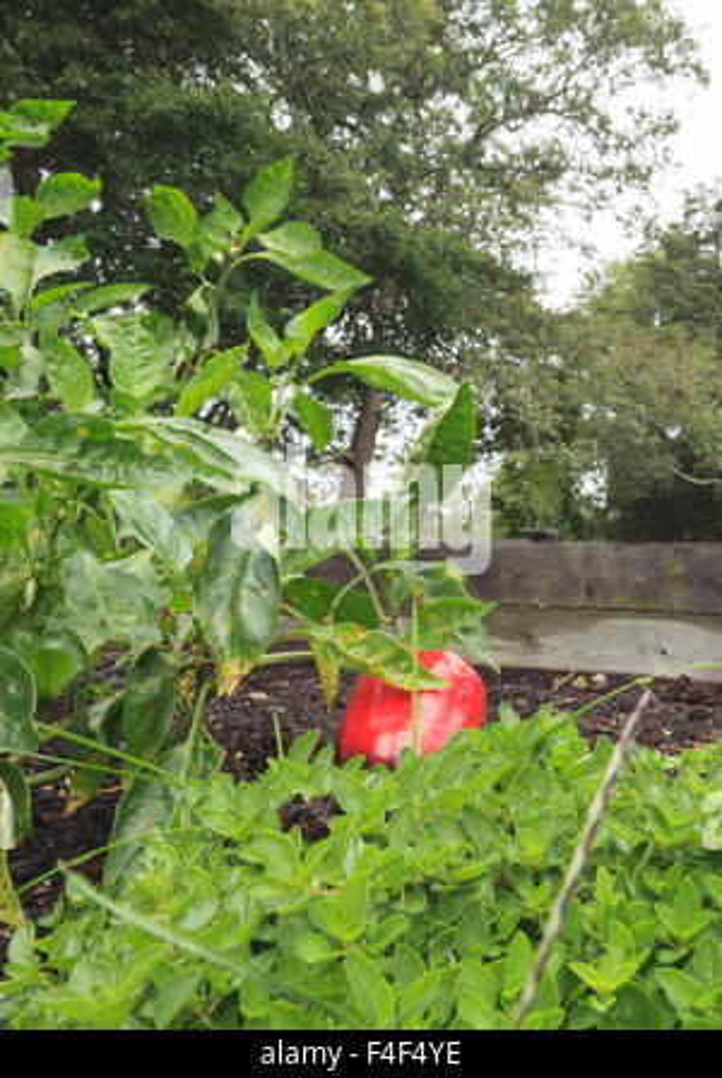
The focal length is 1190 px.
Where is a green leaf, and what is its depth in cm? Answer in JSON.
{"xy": [237, 590], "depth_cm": 61.2}
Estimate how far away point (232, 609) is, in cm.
60.9
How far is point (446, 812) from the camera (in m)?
0.54
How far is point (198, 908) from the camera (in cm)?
48.8
